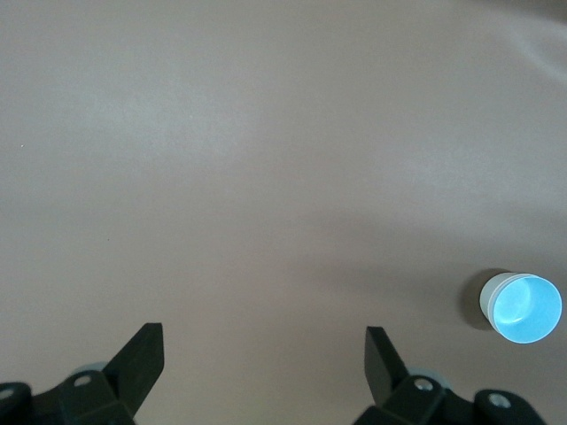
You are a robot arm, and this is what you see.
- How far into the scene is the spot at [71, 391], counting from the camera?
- Roughly 9.9 cm from the viewpoint.
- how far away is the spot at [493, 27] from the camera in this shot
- Looks like 56.7 cm.
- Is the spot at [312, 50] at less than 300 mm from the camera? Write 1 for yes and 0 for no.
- 0
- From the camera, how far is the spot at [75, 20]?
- It's 54.3 cm away.
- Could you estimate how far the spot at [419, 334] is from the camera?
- 63.4 cm or so.
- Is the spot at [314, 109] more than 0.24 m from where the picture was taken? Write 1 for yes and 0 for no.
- 1
